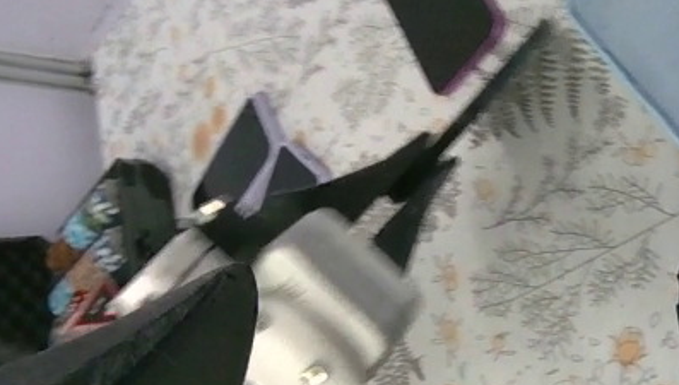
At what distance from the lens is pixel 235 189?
67.9cm

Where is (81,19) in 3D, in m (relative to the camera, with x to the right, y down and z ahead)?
(-0.318, -0.218, 0.992)

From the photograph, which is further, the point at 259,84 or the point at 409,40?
the point at 259,84

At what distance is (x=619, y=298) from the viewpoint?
369 mm

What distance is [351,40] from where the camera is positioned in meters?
0.57

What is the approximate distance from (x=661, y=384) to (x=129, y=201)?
0.56m

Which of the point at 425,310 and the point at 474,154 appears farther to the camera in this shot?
the point at 425,310

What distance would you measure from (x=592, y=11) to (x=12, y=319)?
738 mm

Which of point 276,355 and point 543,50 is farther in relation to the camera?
point 543,50

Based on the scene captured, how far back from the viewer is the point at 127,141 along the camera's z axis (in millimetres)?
910

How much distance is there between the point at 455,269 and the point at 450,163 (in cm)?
14.5

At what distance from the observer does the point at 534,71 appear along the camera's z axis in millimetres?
423

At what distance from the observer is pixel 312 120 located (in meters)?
0.61

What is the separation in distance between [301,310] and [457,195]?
29.5 cm

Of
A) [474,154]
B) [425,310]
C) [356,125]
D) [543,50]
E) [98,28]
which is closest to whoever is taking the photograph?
[543,50]

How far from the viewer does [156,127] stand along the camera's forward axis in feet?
2.78

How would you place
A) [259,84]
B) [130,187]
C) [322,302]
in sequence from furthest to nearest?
[130,187] > [259,84] > [322,302]

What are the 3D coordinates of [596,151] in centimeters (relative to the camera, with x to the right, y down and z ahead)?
(13.9, -2.2, 38.5)

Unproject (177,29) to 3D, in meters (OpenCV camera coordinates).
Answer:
(-0.167, -0.172, 0.819)

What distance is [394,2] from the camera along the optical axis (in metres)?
0.52

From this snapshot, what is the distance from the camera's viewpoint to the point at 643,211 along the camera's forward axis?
0.36 metres

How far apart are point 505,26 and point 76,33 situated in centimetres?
72.9

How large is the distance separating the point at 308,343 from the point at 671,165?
0.24 metres
